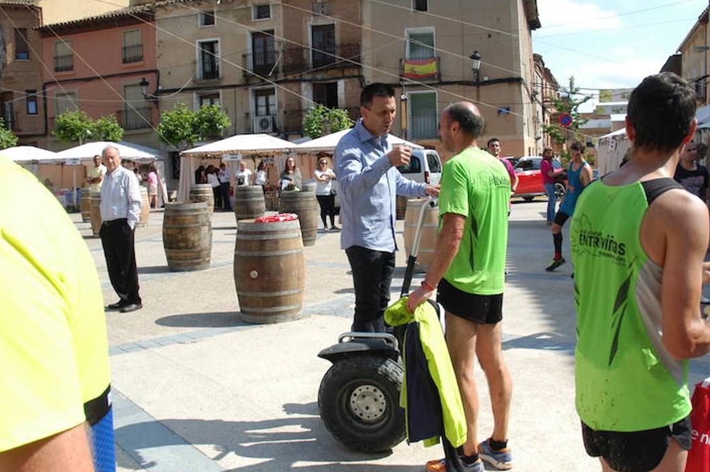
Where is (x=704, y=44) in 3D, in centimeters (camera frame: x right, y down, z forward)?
(2092, -1147, 3899)

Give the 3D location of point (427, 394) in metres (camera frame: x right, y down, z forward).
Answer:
(0.35, 0.77, 3.26)

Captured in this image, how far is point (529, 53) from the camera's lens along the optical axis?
119ft

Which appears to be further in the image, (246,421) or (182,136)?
(182,136)

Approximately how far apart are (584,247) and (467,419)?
1614 mm

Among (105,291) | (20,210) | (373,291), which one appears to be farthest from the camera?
(105,291)

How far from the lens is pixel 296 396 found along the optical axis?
185 inches

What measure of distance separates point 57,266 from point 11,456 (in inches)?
10.6

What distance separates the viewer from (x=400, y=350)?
363 centimetres

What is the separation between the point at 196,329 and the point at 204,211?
3976 mm

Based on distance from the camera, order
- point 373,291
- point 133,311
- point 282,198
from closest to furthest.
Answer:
1. point 373,291
2. point 133,311
3. point 282,198

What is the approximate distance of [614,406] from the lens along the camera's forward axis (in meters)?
1.94

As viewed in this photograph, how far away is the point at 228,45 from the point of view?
3444 centimetres

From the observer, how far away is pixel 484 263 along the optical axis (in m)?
3.39

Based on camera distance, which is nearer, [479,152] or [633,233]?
[633,233]

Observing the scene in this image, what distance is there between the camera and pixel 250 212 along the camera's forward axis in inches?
575

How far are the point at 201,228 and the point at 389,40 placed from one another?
23377mm

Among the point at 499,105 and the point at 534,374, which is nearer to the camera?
the point at 534,374

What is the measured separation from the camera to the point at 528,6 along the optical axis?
34.5 meters

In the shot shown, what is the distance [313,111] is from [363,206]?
27.4 m

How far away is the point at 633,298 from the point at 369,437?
7.10 ft

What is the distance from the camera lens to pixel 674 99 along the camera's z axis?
6.24 ft

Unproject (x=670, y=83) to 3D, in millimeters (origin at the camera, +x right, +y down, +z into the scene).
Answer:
(924, -445, 1915)
